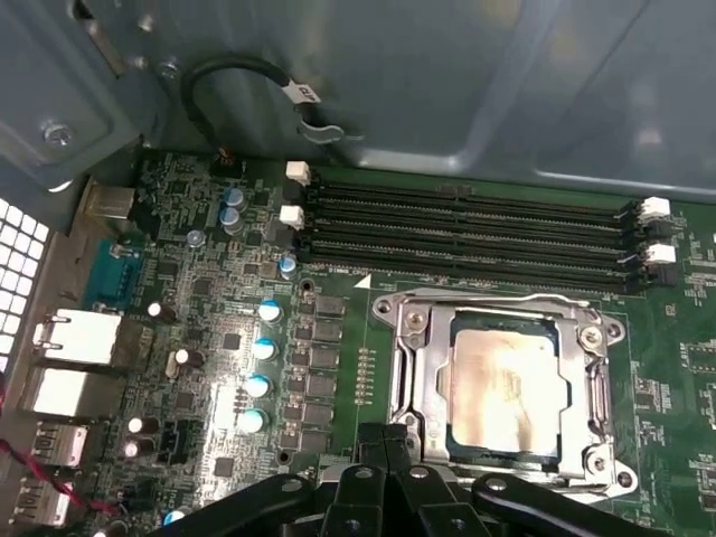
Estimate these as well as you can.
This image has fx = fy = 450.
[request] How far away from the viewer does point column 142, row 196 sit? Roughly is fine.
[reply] Approx. 19 cm.
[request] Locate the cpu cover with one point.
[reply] column 500, row 385
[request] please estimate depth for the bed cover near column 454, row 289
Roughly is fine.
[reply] I don't see the bed cover anywhere in the frame.
